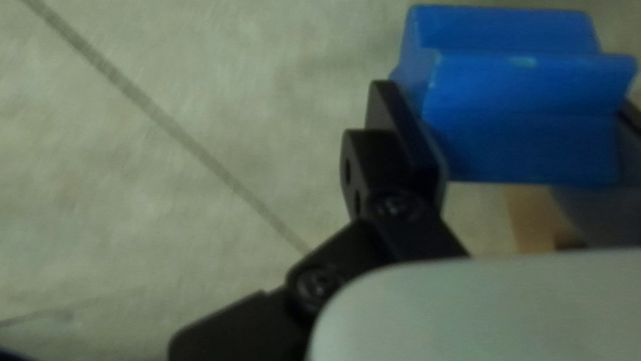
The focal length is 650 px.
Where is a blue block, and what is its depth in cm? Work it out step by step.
Pixel: (507, 77)
Endpoints: (508, 182), (516, 9)
Size in pixels = √((516 − 508)² + (182 − 9)²) = 173 px
True size ≈ 3.9 cm
Depth = focal length × true size ÷ size in pixels = 650 × 3.9 ÷ 173 = 14.7 cm
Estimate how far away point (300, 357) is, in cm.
9.7
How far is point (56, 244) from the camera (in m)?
0.397
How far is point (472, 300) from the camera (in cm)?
7.6
